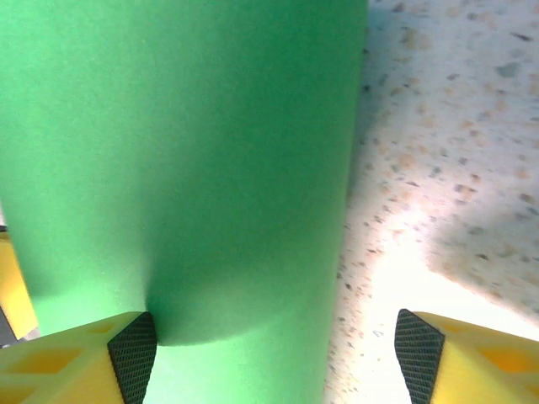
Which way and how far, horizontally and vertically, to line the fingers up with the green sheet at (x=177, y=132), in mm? 22 millimeters to the left, 54 millimeters up
